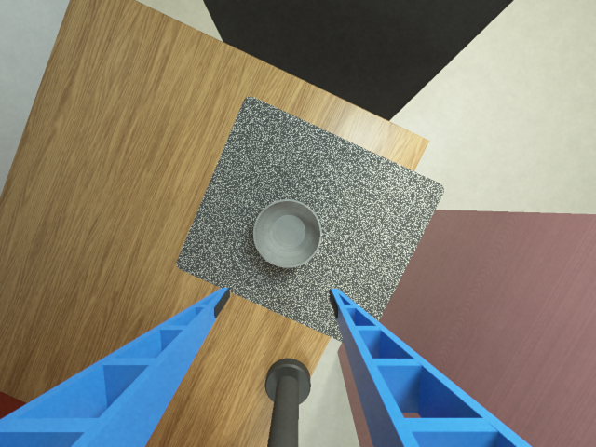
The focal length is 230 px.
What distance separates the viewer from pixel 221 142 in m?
0.435

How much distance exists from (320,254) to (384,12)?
0.542 meters

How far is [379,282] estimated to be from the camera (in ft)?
1.475

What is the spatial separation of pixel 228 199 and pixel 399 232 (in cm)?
33.3

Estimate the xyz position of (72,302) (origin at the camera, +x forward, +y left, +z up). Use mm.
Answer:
(465, 454, -158)

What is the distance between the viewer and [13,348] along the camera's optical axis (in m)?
0.475

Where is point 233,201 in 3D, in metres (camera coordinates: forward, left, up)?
(0.443, 0.124, 0.042)

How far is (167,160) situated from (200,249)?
180 millimetres

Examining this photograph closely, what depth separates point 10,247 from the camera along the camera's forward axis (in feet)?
1.505

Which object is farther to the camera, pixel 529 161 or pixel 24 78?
pixel 529 161

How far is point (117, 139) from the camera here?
1.438ft

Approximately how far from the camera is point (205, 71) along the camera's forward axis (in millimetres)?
426

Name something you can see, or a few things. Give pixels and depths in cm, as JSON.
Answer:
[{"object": "bowl", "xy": [287, 233], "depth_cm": 44.2}]

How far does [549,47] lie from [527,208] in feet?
2.539

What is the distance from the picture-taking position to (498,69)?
1129mm

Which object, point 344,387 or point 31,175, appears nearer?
point 31,175

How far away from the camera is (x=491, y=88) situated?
44.75 inches
